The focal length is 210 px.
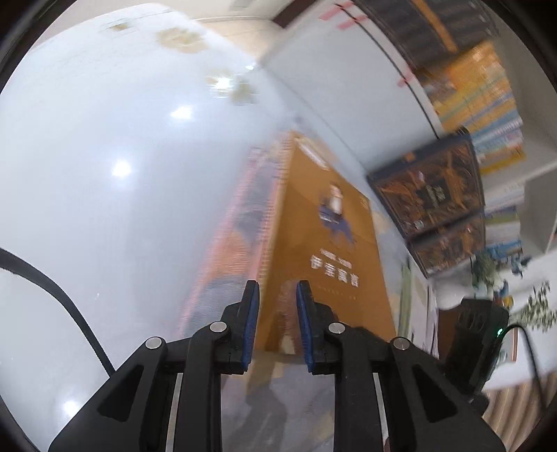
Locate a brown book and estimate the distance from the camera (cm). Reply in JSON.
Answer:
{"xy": [331, 243], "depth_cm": 20.6}

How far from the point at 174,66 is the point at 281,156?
0.172 metres

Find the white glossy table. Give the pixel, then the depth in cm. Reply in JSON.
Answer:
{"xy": [104, 174], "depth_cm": 10.8}

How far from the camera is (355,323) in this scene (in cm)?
18.3

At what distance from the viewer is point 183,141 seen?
15.7 centimetres

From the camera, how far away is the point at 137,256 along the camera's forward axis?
0.112 m

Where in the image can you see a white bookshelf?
[536,139]

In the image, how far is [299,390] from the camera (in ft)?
0.492

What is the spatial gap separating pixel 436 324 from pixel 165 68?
0.937 m

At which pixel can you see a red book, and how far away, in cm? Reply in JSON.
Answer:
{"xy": [244, 223], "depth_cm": 16.5}

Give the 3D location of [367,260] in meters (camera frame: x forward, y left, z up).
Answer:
(0.242, -0.109, -0.036)

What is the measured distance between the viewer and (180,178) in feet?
0.482

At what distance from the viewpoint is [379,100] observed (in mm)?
280

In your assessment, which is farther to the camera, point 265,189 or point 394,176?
point 394,176

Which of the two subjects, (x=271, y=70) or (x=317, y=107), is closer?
(x=271, y=70)

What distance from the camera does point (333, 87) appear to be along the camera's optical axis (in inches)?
11.41

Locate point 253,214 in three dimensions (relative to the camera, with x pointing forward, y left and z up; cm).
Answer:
(17.3, 1.9, 1.4)

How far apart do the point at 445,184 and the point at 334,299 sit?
35.2cm

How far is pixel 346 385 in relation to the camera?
1.97 inches

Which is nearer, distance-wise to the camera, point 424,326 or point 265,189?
point 265,189

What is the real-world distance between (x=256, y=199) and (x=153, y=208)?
0.280 feet
